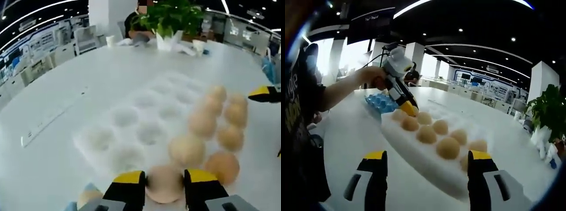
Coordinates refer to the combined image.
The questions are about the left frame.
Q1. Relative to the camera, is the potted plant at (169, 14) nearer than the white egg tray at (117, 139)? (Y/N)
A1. N

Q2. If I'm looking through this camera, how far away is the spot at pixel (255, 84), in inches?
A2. Around 13.4 inches

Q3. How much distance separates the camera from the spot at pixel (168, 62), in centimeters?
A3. Around 47.9 centimeters

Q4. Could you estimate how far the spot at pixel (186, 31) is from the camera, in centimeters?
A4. Around 53.2 centimeters

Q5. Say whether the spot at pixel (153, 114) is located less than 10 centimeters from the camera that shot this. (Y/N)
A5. N

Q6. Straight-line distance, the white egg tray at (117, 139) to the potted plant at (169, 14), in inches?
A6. Around 21.7 inches

